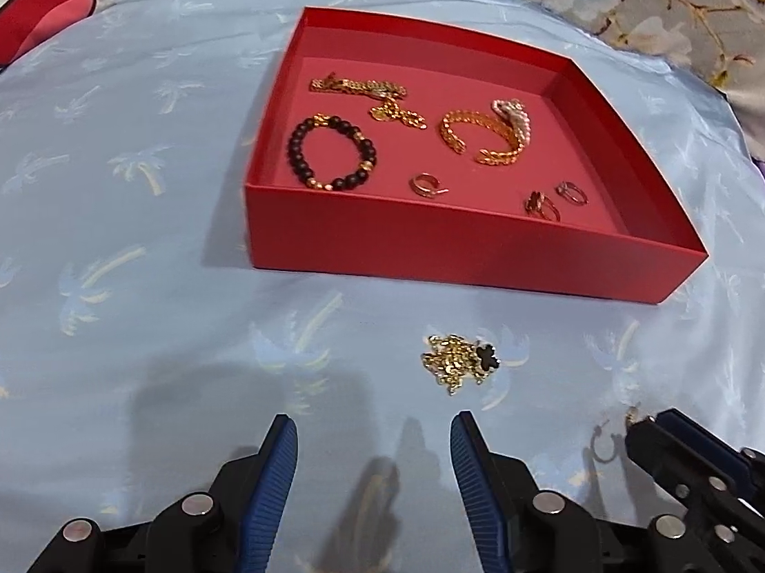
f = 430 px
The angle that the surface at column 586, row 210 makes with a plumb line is 88°.
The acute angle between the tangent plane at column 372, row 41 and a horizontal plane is 84°.
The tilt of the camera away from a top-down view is 37°.
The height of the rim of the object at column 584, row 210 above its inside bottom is 4.7 cm.
